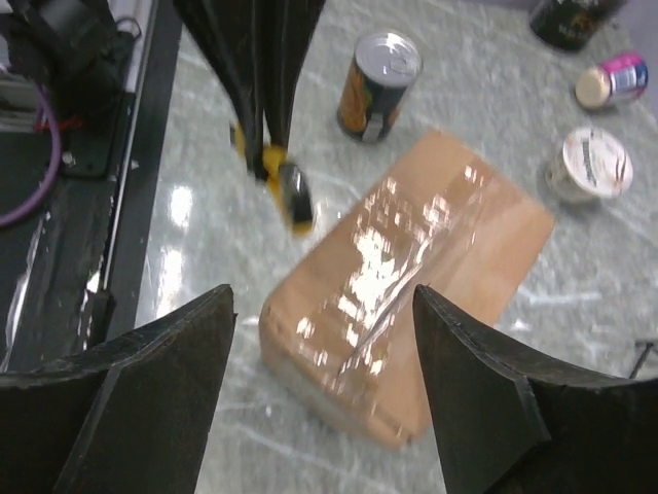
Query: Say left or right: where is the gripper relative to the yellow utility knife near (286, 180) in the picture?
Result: right
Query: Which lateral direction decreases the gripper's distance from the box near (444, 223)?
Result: right
